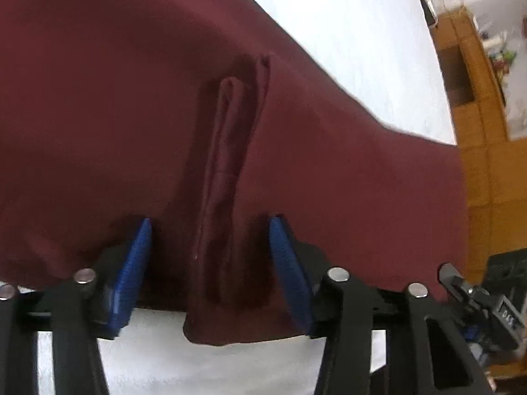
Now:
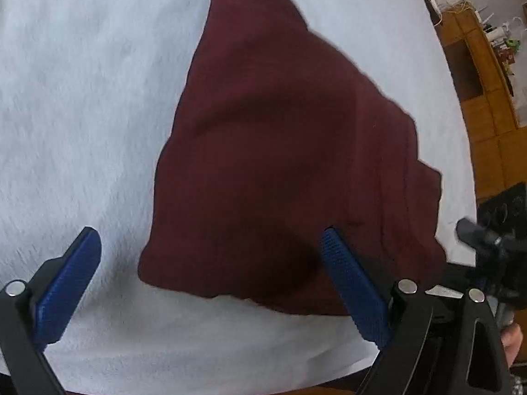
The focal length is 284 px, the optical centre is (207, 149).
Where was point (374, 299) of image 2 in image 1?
on the gripper
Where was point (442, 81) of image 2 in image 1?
[438, 85]
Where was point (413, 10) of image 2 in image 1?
[412, 8]
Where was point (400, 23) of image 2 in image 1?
[399, 19]
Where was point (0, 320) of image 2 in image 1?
on the gripper
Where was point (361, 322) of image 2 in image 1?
on the gripper
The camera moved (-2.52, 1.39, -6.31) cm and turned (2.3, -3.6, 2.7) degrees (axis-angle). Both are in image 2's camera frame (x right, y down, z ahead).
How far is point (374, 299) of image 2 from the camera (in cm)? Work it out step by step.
Match in image 1: it moves with the camera, so can't triangulate
Depth: about 6.5 cm
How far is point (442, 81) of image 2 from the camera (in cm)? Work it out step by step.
Match in image 1: (438, 85)
Lens distortion: too large to triangulate
Depth: about 63.2 cm
